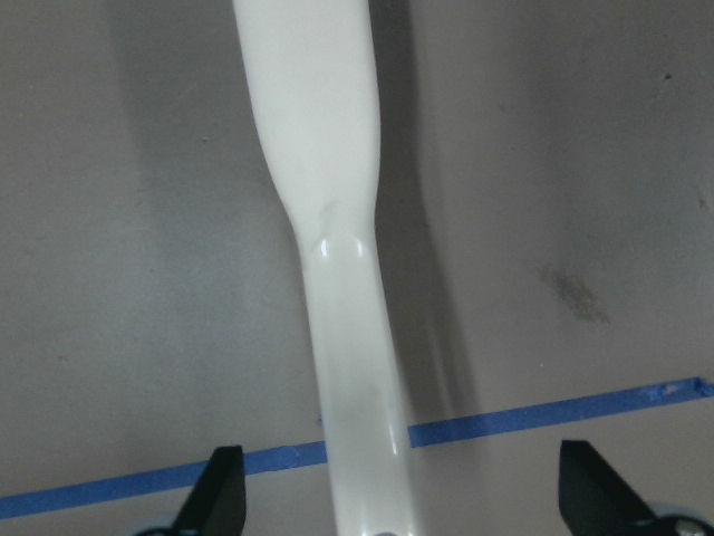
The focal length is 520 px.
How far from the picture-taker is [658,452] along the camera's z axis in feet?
0.733

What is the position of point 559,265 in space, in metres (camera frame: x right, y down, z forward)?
(0.082, -0.001, 0.212)

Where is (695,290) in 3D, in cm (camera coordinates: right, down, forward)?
(13.9, 0.9, 21.4)

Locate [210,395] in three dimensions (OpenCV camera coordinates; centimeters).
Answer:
(-6.2, 5.4, 21.8)

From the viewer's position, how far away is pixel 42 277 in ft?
0.690

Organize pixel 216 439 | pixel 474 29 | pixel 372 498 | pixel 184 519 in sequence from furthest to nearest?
pixel 216 439 → pixel 474 29 → pixel 372 498 → pixel 184 519

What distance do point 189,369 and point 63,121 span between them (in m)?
0.110

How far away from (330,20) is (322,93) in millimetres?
20

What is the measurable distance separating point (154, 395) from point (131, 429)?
18 mm

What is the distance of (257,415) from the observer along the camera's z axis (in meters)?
0.219

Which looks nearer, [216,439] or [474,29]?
[474,29]

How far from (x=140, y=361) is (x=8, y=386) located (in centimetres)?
5.7

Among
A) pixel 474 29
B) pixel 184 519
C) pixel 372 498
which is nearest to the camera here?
pixel 184 519

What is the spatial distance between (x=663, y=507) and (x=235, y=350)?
199mm

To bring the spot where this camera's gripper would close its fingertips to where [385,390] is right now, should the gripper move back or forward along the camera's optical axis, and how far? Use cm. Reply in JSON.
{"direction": "back", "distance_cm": 2.0}

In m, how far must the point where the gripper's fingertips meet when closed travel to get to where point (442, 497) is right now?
0.081

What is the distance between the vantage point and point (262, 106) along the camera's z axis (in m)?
0.146

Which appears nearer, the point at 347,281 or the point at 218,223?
the point at 347,281

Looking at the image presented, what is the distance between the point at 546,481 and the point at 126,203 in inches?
8.30

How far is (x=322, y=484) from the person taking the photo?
0.223 meters

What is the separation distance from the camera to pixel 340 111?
0.147 m

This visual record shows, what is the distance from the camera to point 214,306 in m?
0.213

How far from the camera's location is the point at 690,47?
0.201 metres

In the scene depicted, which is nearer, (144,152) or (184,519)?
(184,519)

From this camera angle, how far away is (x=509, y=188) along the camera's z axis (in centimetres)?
20.8

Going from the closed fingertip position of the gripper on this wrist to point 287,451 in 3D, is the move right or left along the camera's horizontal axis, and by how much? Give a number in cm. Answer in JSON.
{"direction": "left", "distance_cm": 4.2}

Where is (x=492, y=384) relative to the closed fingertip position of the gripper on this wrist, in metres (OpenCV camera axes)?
(0.044, -0.009, 0.058)
